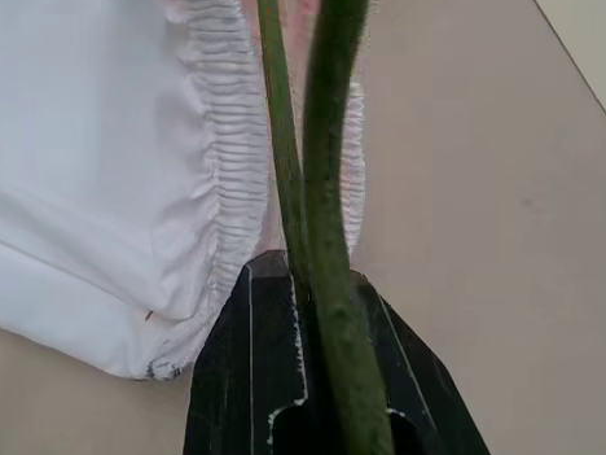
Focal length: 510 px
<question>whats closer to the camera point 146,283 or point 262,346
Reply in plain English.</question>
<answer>It's point 262,346.</answer>
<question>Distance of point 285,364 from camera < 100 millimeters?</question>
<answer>yes</answer>
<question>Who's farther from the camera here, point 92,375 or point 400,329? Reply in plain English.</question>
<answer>point 92,375</answer>
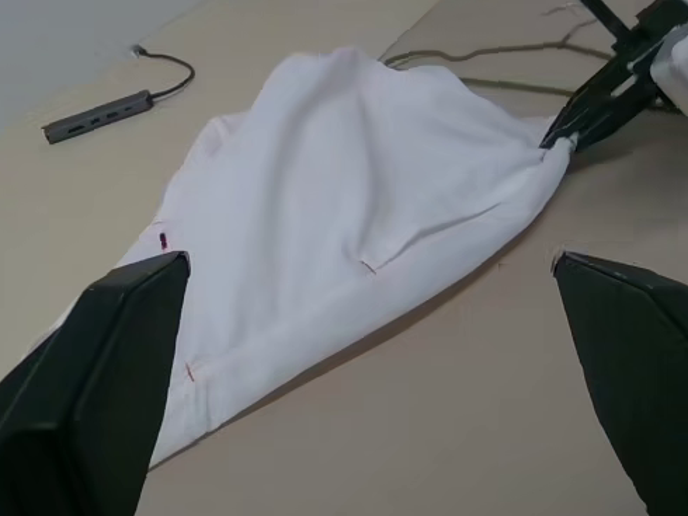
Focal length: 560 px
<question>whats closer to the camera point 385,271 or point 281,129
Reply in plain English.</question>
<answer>It's point 385,271.</answer>
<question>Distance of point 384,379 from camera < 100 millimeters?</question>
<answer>no</answer>
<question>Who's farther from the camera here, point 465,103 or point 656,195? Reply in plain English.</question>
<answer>point 465,103</answer>
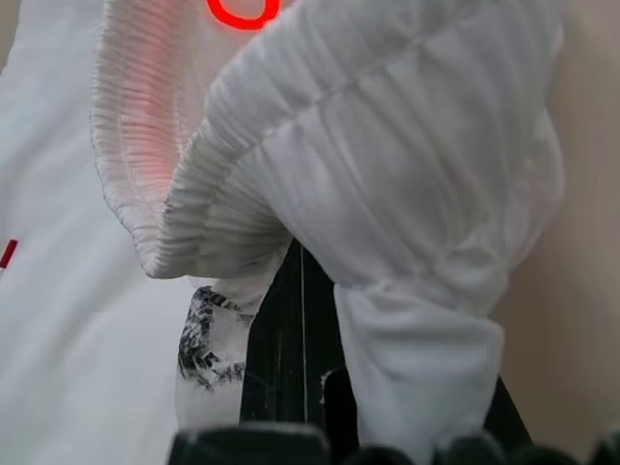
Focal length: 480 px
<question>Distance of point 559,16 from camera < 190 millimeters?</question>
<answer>yes</answer>
